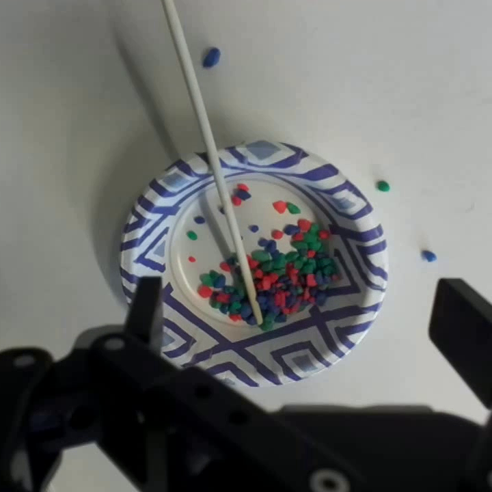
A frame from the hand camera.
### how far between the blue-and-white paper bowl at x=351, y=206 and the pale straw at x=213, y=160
Around 7.5 centimetres

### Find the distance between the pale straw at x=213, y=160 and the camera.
Around 25.4 centimetres

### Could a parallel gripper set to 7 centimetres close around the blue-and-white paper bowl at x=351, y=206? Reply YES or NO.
NO

